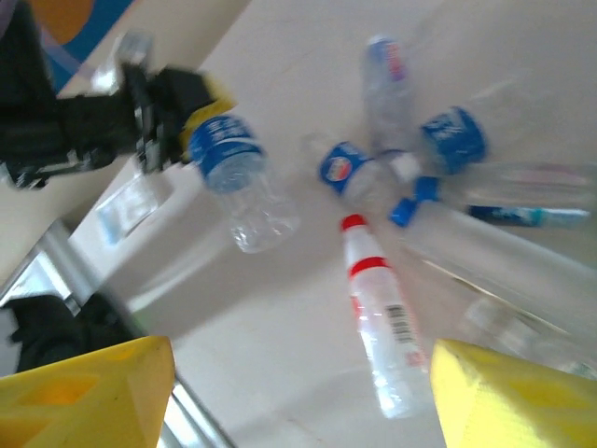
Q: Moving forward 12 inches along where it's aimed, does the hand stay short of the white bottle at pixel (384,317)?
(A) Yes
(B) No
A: (B) No
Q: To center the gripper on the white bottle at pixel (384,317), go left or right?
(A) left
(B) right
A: (B) right
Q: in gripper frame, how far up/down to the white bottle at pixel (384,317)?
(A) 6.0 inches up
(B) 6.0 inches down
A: (B) 6.0 inches down
